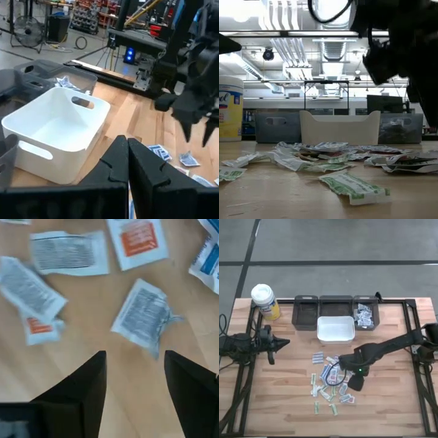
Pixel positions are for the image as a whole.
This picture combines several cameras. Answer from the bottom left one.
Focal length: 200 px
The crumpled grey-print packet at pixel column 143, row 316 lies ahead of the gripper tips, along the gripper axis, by 46 millimetres.
